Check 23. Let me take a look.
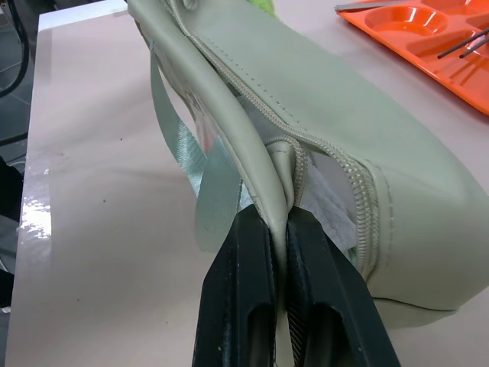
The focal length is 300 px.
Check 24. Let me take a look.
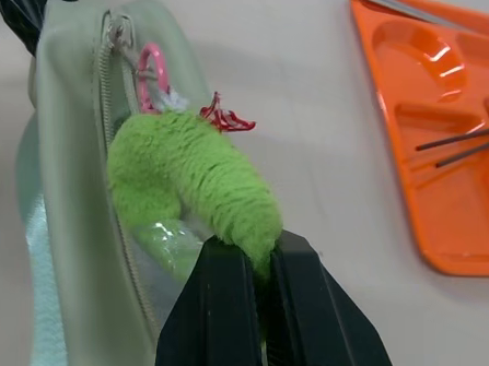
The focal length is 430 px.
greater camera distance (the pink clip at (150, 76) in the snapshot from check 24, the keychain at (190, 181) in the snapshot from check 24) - the pink clip
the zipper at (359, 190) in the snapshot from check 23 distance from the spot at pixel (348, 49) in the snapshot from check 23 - 17 inches
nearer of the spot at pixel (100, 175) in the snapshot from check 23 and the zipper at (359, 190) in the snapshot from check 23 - the zipper at (359, 190) in the snapshot from check 23
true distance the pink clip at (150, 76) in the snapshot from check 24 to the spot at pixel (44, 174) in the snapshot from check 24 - 2 inches
